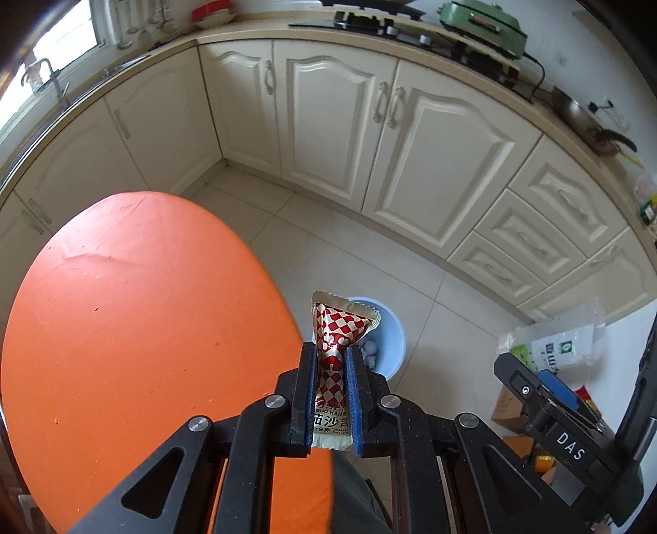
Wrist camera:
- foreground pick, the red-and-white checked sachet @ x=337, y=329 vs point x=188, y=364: the red-and-white checked sachet @ x=337, y=329
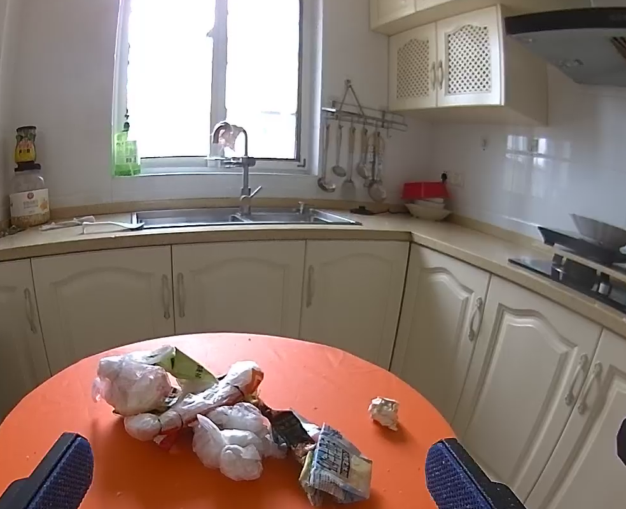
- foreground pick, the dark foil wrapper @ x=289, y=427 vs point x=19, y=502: point x=19, y=502
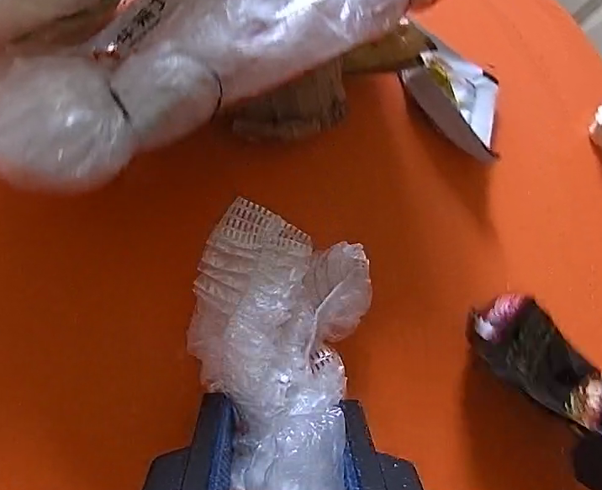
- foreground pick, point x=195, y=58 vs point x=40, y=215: point x=195, y=58
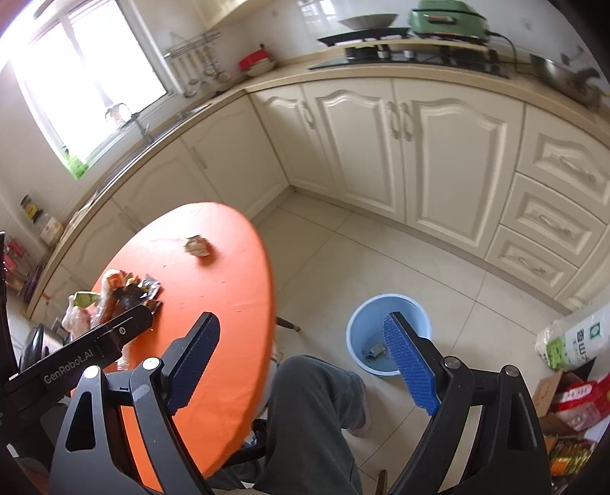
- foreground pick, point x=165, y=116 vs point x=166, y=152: point x=166, y=152
